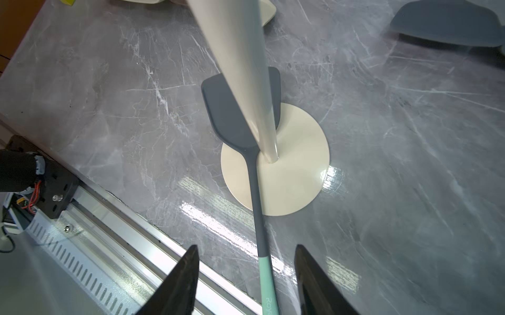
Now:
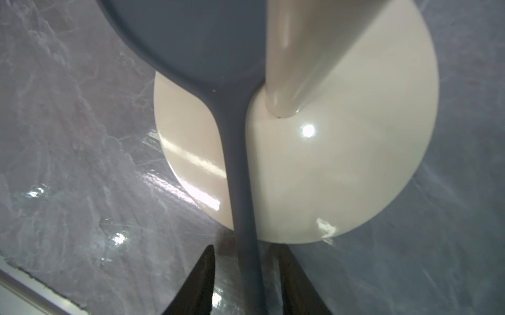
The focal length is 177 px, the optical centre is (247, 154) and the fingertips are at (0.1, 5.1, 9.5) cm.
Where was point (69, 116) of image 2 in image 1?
[186, 156]
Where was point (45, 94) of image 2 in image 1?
[177, 147]
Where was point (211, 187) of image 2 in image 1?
[245, 198]
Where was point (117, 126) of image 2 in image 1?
[206, 160]
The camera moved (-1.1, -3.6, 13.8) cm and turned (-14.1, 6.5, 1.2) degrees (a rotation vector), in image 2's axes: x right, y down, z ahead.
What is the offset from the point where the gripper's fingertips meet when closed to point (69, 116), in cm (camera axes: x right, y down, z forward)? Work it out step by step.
Same point in image 1: (186, 156)
Lens distortion: small
Corrected for the turn = (186, 156) rotated by (14.1, -6.5, -1.2) degrees = (160, 112)
Shift in x = 160 − 69 = 91 px
Pixels from centre = 160 − 247 = -87 px
Depth = (focal length × move right − pixels from centre × move ahead) / shift = (177 × (-1.1) − (-87) × 13.8) / 91 = (-194.7 − (-1200.6)) / 91 = 1005.9 / 91 = 11.1 cm
Right of the camera ≈ -11.2 cm
Down from the camera ≈ -2.2 cm
From the fingertips = (right, down, depth) − fingertips = (-11.2, -2.2, 11.1) − (0.1, 5.1, 9.5) = (-11.3, -7.3, 1.6) cm
Would closing now pinch that exact spot? no
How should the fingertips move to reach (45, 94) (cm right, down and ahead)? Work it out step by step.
Same point in image 1: (177, 147)
Lens distortion: small
Corrected for the turn = (177, 147) rotated by (14.1, -6.5, -1.2) degrees = (148, 102)
Shift in x = 148 − 45 = 103 px
Pixels from centre = 148 − 247 = -99 px
Depth = (focal length × move right − pixels from centre × move ahead) / shift = (177 × (-1.1) − (-99) × 13.8) / 103 = (-194.7 − (-1366.2)) / 103 = 1171.5 / 103 = 11.4 cm
Right of the camera ≈ -13.1 cm
Down from the camera ≈ -3.6 cm
From the fingertips = (right, down, depth) − fingertips = (-13.1, -3.6, 11.4) − (0.1, 5.1, 9.5) = (-13.2, -8.7, 1.9) cm
Would closing now pinch that exact spot? no
